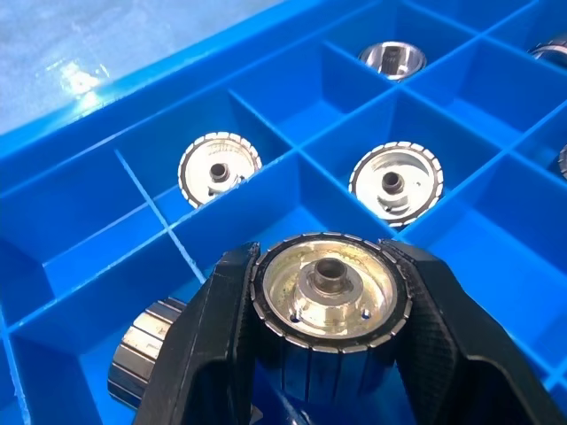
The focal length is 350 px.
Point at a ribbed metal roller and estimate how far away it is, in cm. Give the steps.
Location: (331, 300)
Opposite edges: (324, 233), (342, 401)
Size in pixels = sqrt((342 - 324)**2 + (401 - 233)**2) = 169 px
Physical size ~ 3.8 cm
Depth = focal length * physical size / size in pixels = 350 * 3.8 / 169 = 7.9 cm
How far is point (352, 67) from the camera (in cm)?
17.4
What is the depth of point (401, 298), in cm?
7.4
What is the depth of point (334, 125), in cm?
14.9
